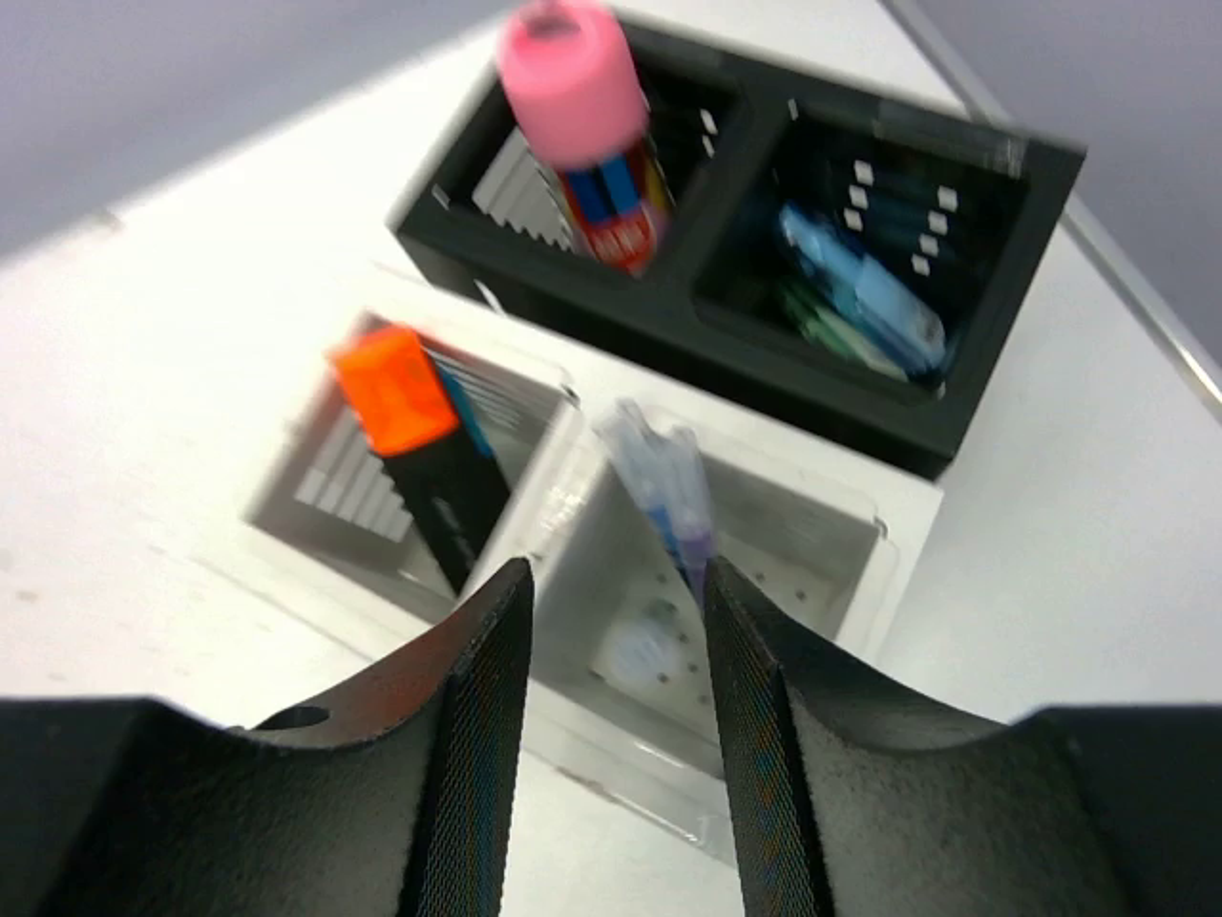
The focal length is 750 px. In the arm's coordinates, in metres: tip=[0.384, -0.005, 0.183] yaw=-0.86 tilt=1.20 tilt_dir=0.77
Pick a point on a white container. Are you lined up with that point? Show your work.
White container: at (573, 725)
Going straight down, the gripper lands at: (689, 640)
Gap right in the picture: about -0.020 m
Gap up in the picture: about -0.031 m
Picture right, in the arm's axes = (cos(yaw), sin(yaw)) = (cos(-0.86), sin(-0.86)) = (0.652, -0.758)
Picture up, in the arm's axes = (-sin(yaw), cos(yaw)) = (0.758, 0.652)
Move = gap right * picture right + gap up * picture up = -0.020 * (0.652, -0.758) + (-0.031) * (0.758, 0.652) = (-0.037, -0.005) m
Goal = tip + move = (0.384, -0.005) + (-0.037, -0.005) = (0.347, -0.010) m
Distance to move = sqrt((-0.037)^2 + (-0.005)^2) = 0.037 m
Lined up (within 0.02 m)? 0.037 >= 0.02, so no
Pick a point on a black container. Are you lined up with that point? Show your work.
Black container: at (860, 411)
Going straight down, the gripper lands at: (689, 640)
Gap right in the picture: about 0.057 m
Gap up in the picture: about 0.049 m
Picture right, in the arm's axes = (cos(yaw), sin(yaw)) = (cos(-0.86), sin(-0.86)) = (0.652, -0.758)
Picture up, in the arm's axes = (-sin(yaw), cos(yaw)) = (0.758, 0.652)
Move = gap right * picture right + gap up * picture up = 0.057 * (0.652, -0.758) + 0.049 * (0.758, 0.652) = (0.074, -0.011) m
Goal = tip + move = (0.384, -0.005) + (0.074, -0.011) = (0.458, -0.016) m
Distance to move = sqrt(0.074^2 + (-0.011)^2) = 0.075 m
Lined up (within 0.02 m)? 0.075 >= 0.02, so no
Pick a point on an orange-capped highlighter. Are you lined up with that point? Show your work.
Orange-capped highlighter: at (401, 392)
Going straight down, the gripper lands at: (689, 640)
Gap right in the picture: about -0.074 m
Gap up in the picture: about 0.063 m
Picture right, in the arm's axes = (cos(yaw), sin(yaw)) = (cos(-0.86), sin(-0.86)) = (0.652, -0.758)
Picture up, in the arm's axes = (-sin(yaw), cos(yaw)) = (0.758, 0.652)
Move = gap right * picture right + gap up * picture up = -0.074 * (0.652, -0.758) + 0.063 * (0.758, 0.652) = (0.000, 0.097) m
Goal = tip + move = (0.384, -0.005) + (0.000, 0.097) = (0.384, 0.092) m
Distance to move = sqrt(0.000^2 + 0.097^2) = 0.097 m
Lined up (within 0.02 m)? 0.097 >= 0.02, so no
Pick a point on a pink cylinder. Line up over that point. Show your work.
Pink cylinder: at (568, 79)
Going straight down, the gripper lands at: (689, 640)
Gap right in the picture: about -0.021 m
Gap up in the picture: about 0.157 m
Picture right, in the arm's axes = (cos(yaw), sin(yaw)) = (cos(-0.86), sin(-0.86)) = (0.652, -0.758)
Picture up, in the arm's axes = (-sin(yaw), cos(yaw)) = (0.758, 0.652)
Move = gap right * picture right + gap up * picture up = -0.021 * (0.652, -0.758) + 0.157 * (0.758, 0.652) = (0.105, 0.118) m
Goal = tip + move = (0.384, -0.005) + (0.105, 0.118) = (0.489, 0.113) m
Distance to move = sqrt(0.105^2 + 0.118^2) = 0.158 m
Lined up already (within 0.02 m)? 0.158 >= 0.02, so no
